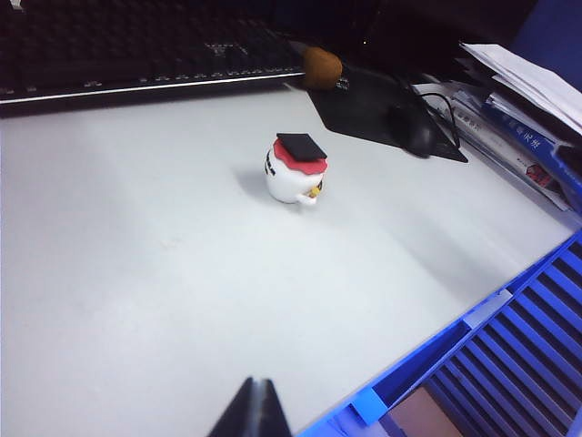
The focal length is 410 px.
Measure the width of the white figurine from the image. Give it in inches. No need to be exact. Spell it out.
two inches
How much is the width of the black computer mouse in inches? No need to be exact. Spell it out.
two inches
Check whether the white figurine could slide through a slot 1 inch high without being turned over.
no
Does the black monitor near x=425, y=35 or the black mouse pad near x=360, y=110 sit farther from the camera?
the black monitor
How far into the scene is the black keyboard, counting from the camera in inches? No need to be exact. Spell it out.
fourteen inches
